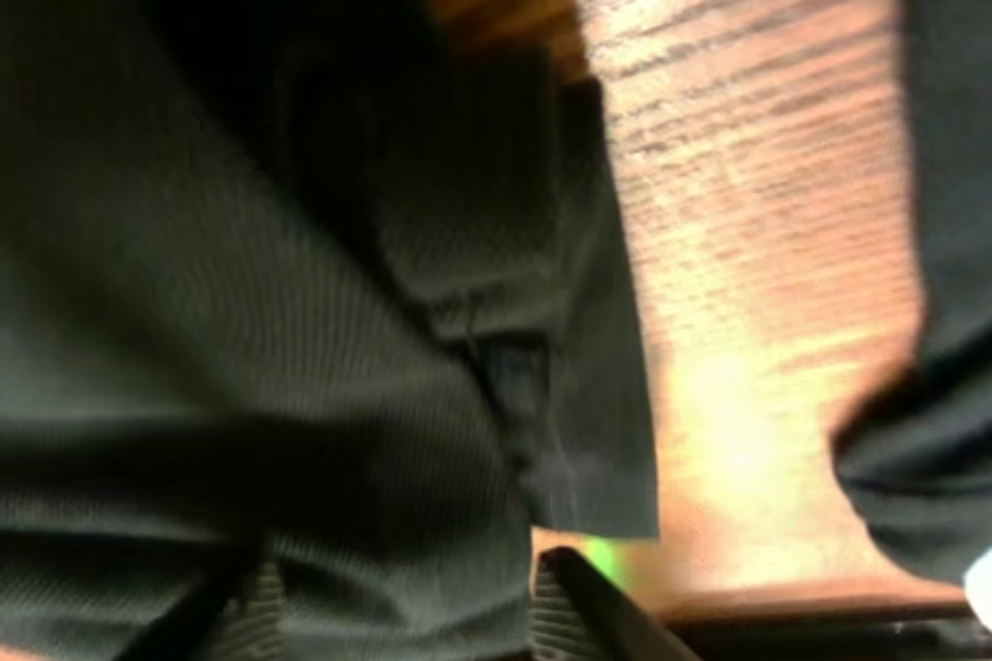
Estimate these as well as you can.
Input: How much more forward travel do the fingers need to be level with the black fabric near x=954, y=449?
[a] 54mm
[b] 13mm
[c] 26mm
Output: [c]
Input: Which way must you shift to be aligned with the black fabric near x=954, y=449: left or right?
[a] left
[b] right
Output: [b]
